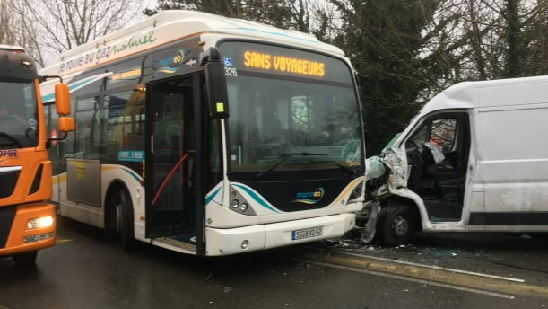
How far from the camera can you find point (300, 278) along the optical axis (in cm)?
537

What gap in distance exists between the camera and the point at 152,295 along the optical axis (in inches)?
193

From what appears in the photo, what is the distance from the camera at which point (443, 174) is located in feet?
23.9

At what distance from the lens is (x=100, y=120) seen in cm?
721

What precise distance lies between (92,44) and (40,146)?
133 inches

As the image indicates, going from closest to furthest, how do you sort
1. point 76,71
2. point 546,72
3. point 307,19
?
point 76,71 → point 546,72 → point 307,19

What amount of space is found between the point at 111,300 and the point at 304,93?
329 cm

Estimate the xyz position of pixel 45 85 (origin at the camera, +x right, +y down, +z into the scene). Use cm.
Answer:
(-482, -145, 934)

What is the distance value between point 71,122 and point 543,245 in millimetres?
7243

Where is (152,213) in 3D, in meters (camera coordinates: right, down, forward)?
(-1.65, 0.79, 5.96)

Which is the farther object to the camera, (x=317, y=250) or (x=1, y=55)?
(x=317, y=250)

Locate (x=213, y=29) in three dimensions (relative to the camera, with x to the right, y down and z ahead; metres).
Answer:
(-0.70, -1.45, 5.09)

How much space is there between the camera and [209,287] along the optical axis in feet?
16.7

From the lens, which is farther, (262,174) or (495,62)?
(495,62)

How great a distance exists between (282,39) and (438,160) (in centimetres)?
347

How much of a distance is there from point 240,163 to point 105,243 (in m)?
3.66

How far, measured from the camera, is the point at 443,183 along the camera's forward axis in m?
7.20

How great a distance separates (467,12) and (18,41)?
2230cm

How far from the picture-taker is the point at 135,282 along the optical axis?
210 inches

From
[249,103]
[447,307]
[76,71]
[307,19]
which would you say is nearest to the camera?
[447,307]

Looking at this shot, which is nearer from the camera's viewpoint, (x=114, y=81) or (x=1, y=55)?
(x=1, y=55)

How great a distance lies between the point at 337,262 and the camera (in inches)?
235

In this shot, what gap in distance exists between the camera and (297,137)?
548 centimetres
